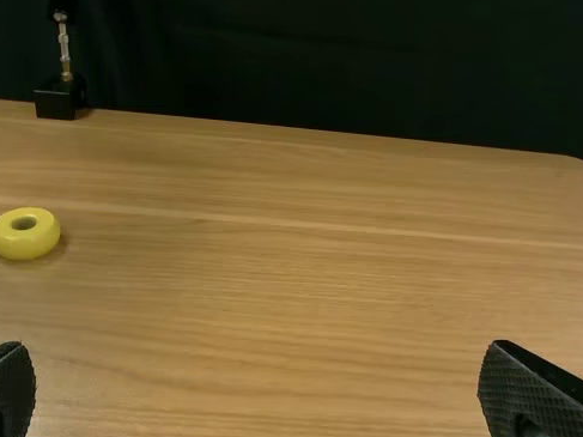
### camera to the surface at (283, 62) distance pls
67.6 cm

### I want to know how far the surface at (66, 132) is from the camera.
51.7 cm

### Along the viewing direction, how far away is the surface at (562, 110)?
74.1 cm

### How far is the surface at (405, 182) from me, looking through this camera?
52.8 cm

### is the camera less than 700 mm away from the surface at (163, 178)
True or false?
True

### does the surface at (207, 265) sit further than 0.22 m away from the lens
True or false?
True

